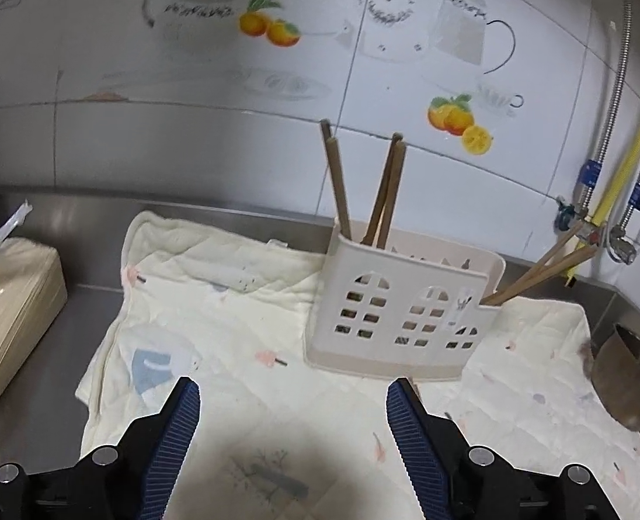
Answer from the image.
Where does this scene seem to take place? At a kitchen sink area
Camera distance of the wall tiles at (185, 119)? 34.8 cm
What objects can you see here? Chopsticks, plastic holder, quilted mat, hoses, tissue pack, metal cup, gripper fingers
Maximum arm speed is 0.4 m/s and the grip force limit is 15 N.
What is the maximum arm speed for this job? 0.4 m/s
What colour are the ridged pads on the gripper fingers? The ridged pads are dark blue.
